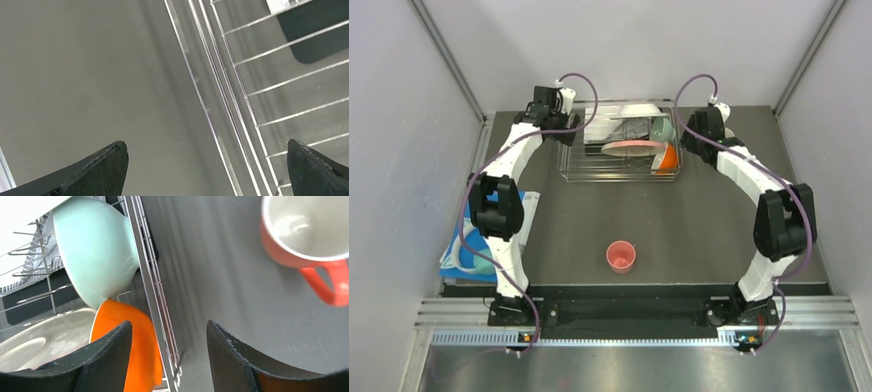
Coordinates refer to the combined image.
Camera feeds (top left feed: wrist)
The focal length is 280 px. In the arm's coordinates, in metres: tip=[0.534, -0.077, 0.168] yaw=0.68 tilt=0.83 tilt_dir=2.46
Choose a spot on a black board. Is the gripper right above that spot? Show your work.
Black board: at (328, 22)
Spot straight below the gripper: (237, 121)
Gap right in the picture ≈ 0.083 m
Gap up in the picture ≈ 0.092 m
Picture right, in the arm's axes = (cos(yaw), sin(yaw)) = (cos(0.68), sin(0.68)) = (0.778, 0.629)
Picture up, in the arm's axes = (-sin(yaw), cos(yaw)) = (-0.629, 0.778)
Move = gap right * picture right + gap up * picture up = 0.083 * (0.778, 0.629) + 0.092 * (-0.629, 0.778) = (0.007, 0.124) m
New position = tip + move = (0.534, -0.077) + (0.007, 0.124) = (0.541, 0.047) m
Length of the move = sqrt(0.007^2 + 0.124^2) = 0.124 m
Lined up (within 0.02 m)? 0.124 >= 0.02, so no
